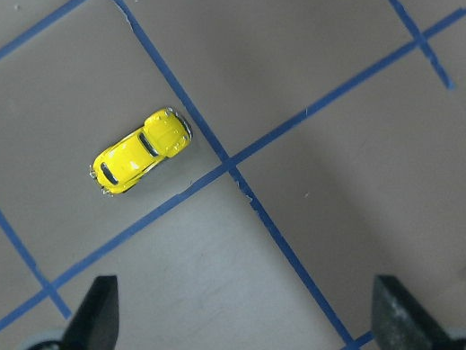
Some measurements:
In order to align with the yellow beetle car, should the arm translate left or right? Format: JSON
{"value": "left"}
The yellow beetle car: how far in front of the fingers, along the direction the hand points in cm? Format: JSON
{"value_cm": 26.5}
How much higher or lower than the tool line is the yellow beetle car, as seen by the wrist camera in cm? Format: JSON Use signs: + is down.
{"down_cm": -2.7}
